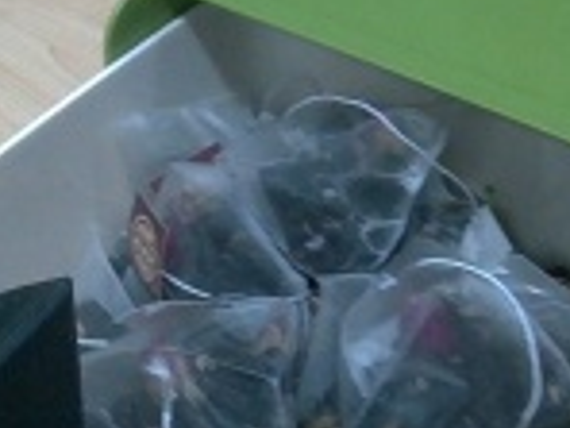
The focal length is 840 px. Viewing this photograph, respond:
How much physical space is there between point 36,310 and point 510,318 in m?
0.100

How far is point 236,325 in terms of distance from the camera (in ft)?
0.544

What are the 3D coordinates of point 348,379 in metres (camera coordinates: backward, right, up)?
(-0.162, 0.013, -0.033)

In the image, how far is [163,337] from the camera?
163 millimetres

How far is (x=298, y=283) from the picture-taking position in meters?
0.193

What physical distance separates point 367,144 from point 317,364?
2.00 inches

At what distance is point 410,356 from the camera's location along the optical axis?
6.34 inches

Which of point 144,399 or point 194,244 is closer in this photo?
point 144,399

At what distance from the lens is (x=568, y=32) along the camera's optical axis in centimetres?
19.2

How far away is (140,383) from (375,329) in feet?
0.155

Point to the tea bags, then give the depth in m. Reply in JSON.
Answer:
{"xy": [348, 391], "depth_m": 0.161}

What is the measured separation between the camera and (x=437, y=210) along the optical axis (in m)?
0.200

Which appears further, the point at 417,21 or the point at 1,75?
the point at 1,75

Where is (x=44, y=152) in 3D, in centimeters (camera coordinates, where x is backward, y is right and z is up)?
(-19.0, -5.3, 1.3)

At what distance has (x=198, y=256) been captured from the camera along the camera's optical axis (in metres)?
0.184

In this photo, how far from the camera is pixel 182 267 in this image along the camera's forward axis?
183 millimetres
